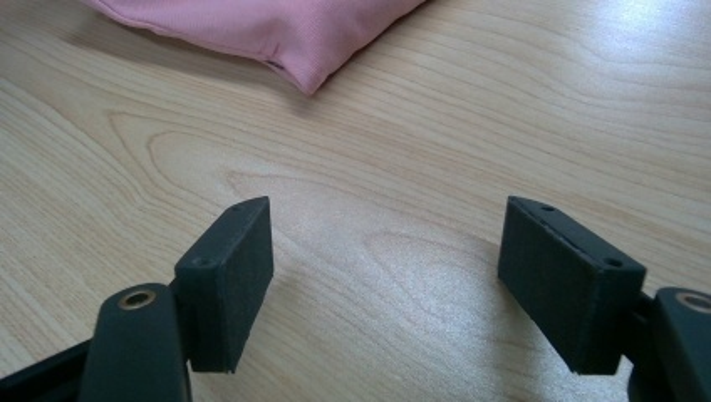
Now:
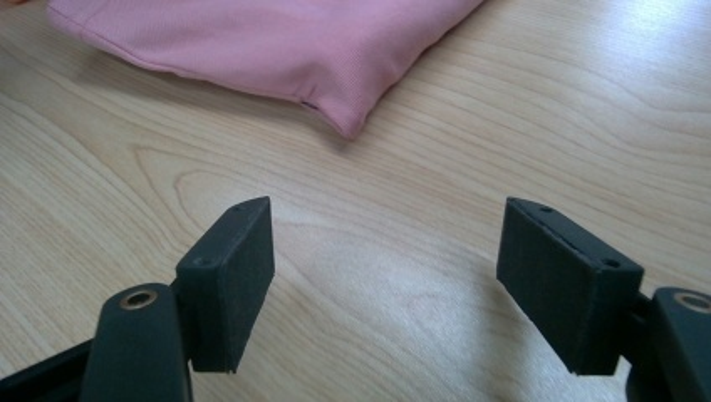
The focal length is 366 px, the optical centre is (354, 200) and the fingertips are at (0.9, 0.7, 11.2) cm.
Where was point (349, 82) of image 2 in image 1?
[308, 37]
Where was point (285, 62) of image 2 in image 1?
[251, 17]
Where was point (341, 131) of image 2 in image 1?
[301, 87]
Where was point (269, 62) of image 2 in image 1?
[234, 21]
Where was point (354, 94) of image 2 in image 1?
[313, 49]
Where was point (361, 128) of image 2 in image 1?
[322, 84]
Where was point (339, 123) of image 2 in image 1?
[299, 79]
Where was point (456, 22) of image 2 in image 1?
out of view
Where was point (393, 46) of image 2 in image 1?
[356, 5]
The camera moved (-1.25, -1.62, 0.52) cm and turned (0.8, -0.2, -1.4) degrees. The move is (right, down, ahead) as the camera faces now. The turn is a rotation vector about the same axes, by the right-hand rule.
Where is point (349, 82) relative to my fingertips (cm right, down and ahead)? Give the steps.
Same point in image 1: (308, 37)
Lens distortion: small
Without the rotation = (308, 37) rotated by (-0.8, 0.2, 1.4) degrees = (313, 42)
Parallax in y = 42 - 82 = -40 px
Pixels from centre = 42 - 200 = -158 px
Depth = (focal length · move down - pixels from centre · move ahead) / parallax = (366 · (-1.62) - (-158) · 0.52) / (-40) = (-592.92 - (-82.16)) / (-40) = -510.76 / (-40) = 12.8 cm
Right of the camera = (x - centre x) · depth / focal length = (349 - 354) · 12.8 / 366 = -0.2 cm
Down from the camera = (y - centre y) · depth / focal length = (82 - 200) · 12.8 / 366 = -4.1 cm
From the fingertips = (right, down, depth) - fingertips = (-0.2, -4.1, 12.8) - (0.9, 0.7, 11.2) = (-1.1, -4.8, 1.6) cm
Between the fingers? no
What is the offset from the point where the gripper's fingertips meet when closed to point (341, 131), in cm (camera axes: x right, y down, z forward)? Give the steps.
Same point in image 1: (301, 87)
Lens distortion: small
Without the rotation = (301, 87) rotated by (-0.8, 0.2, 1.4) degrees = (305, 91)
Parallax in y = 91 - 131 = -40 px
Pixels from centre = 91 - 200 = -109 px
Depth = (focal length · move down - pixels from centre · move ahead) / parallax = (366 · (-1.62) - (-109) · 0.52) / (-40) = (-592.92 - (-56.68)) / (-40) = -536.24 / (-40) = 13.4 cm
Right of the camera = (x - centre x) · depth / focal length = (341 - 354) · 13.4 / 366 = -0.5 cm
Down from the camera = (y - centre y) · depth / focal length = (131 - 200) · 13.4 / 366 = -2.5 cm
From the fingertips = (right, down, depth) - fingertips = (-0.5, -2.5, 13.4) - (0.9, 0.7, 11.2) = (-1.4, -3.2, 2.2) cm
Between the fingers? no
